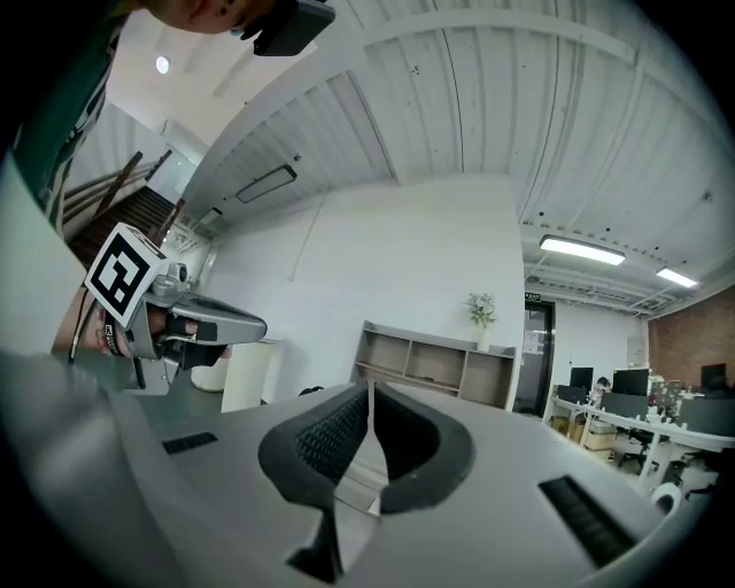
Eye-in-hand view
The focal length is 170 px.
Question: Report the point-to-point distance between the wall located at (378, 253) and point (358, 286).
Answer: 0.32m

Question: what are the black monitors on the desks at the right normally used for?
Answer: they're normally used for showing what a computer is doing, like documents or websites.

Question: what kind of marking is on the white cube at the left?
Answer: it has a blocky black and white square marker printed on it, a bit like a simple qr code.

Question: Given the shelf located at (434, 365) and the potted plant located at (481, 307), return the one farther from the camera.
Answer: the shelf

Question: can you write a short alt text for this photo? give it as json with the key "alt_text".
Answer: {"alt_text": "fisheye view from a gripper in a white-walled office, with a second handheld device at the left and desks at the right"}

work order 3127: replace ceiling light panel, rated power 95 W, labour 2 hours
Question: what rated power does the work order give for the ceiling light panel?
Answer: 95 W

